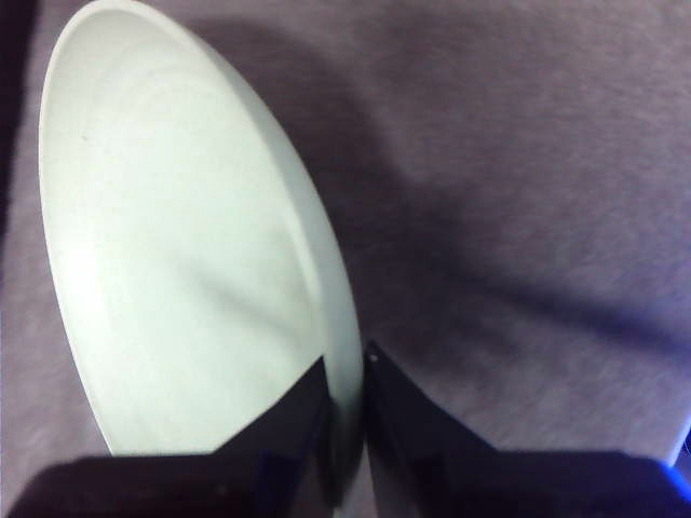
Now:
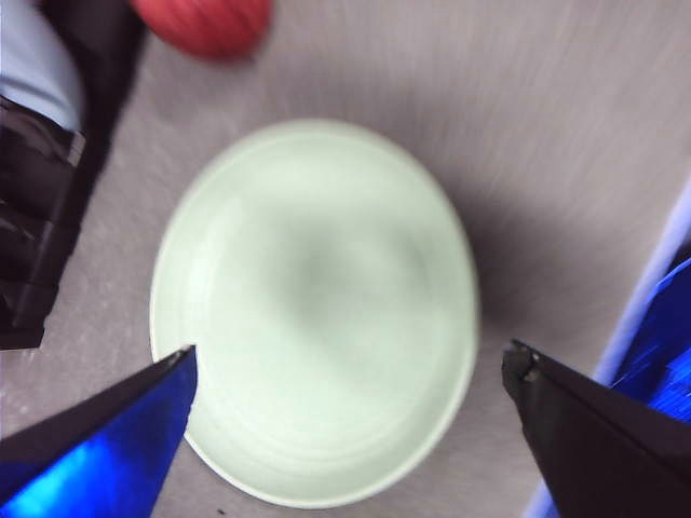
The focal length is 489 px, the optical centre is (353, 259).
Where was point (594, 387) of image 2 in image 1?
on the gripper
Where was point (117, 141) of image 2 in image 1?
[32, 77]
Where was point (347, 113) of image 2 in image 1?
out of view
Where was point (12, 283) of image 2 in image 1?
out of view
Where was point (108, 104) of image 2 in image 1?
[7, 28]
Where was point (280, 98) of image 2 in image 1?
out of view
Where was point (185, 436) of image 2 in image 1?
on the gripper
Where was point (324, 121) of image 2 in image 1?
out of view
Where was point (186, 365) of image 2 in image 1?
on the gripper
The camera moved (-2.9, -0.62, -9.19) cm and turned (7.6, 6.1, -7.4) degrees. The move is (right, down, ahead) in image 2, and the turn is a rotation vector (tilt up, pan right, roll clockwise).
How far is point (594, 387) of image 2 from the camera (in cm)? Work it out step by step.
Same point in image 1: it moves with the camera, so can't triangulate
Depth: about 8.6 cm
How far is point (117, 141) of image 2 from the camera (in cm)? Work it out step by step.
Same point in image 1: (32, 77)
Lens distortion: small
Without the rotation = (32, 77) rotated by (-7.6, -6.1, 7.4) degrees = (-7, 93)
Shift in x = -7 - 117 = -124 px
Pixels from centre = -7 - 353 = -360 px
Depth = (focal length * move right - pixels from centre * move ahead) / shift = (489 * (-2.9) - (-360) * (-9.19)) / (-124) = (-1418.1 - 3308.4) / (-124) = -4726.5 / (-124) = 38.1 cm
